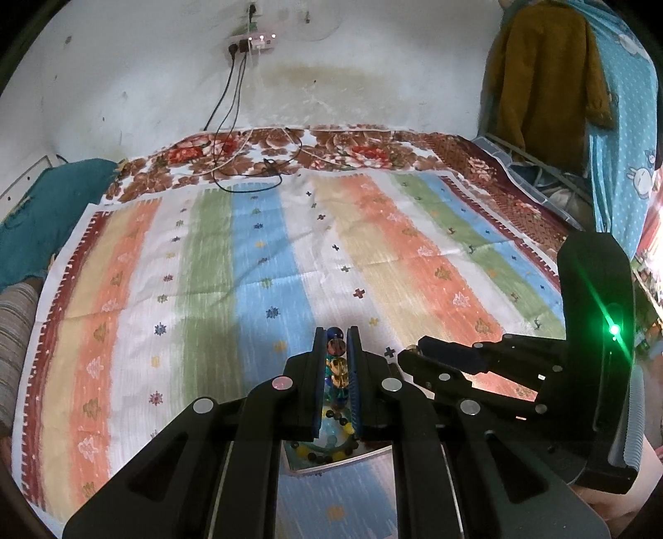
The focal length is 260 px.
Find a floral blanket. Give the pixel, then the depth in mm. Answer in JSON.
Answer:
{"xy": [290, 154], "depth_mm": 793}

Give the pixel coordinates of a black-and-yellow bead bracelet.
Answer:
[327, 452]

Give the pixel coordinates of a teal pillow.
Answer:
(37,216)

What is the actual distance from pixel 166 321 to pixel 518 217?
1061mm

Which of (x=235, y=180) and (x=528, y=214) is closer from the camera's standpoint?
(x=235, y=180)

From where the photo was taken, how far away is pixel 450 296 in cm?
43.6

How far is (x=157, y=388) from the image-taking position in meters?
0.251

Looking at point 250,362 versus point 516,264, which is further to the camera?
point 516,264

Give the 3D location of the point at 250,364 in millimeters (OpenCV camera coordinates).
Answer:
(-112, 120, 309)

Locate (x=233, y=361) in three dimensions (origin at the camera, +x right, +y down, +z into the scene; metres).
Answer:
(-0.137, 0.117, 0.308)

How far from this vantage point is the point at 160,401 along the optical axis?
0.786 ft

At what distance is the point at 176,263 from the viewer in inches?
16.57

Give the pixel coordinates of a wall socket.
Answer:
(253, 42)

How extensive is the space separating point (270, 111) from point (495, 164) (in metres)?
1.028

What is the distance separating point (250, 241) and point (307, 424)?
1.527 ft

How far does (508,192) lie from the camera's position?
871 millimetres

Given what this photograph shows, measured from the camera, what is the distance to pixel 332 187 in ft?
2.230

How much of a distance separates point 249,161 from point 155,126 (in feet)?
1.469

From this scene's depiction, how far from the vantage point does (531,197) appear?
2.838ft

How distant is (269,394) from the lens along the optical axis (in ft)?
0.236

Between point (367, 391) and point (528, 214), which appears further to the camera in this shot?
point (528, 214)

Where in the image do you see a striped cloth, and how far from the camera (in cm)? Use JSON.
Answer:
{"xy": [290, 270], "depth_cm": 43.9}
